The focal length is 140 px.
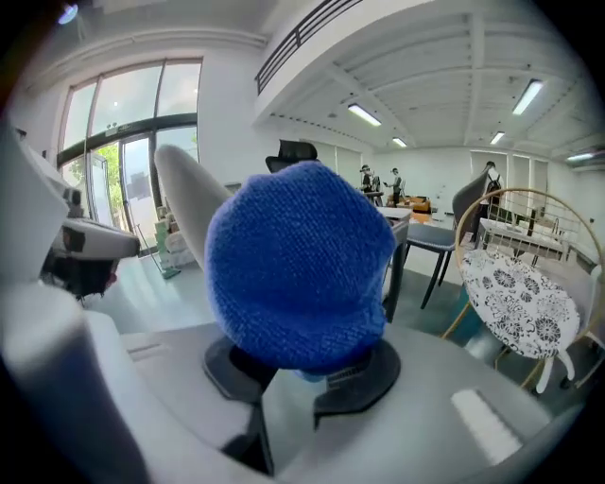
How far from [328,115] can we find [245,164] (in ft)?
6.563

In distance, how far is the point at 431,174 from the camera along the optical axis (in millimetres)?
3887

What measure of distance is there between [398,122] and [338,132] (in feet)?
6.118

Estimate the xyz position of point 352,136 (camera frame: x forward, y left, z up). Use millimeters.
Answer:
(4250, -1651, 3649)

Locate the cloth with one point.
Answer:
(297, 265)

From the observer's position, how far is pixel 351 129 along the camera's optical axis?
3669mm

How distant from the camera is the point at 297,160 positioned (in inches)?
38.84

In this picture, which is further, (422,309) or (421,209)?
(421,209)

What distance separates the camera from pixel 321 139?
374.7cm

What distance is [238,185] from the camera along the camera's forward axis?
81.03 inches

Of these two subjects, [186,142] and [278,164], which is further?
[186,142]

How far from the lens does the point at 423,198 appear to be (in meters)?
4.330

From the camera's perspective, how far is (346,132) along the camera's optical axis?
3.921 m

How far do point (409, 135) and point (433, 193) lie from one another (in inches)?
87.67

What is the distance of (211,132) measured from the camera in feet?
7.047

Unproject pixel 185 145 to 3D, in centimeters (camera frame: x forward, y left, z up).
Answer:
(215.9, 253.1, 201.8)

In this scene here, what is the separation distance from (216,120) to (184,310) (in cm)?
334.2

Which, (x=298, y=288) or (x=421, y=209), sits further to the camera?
(x=421, y=209)
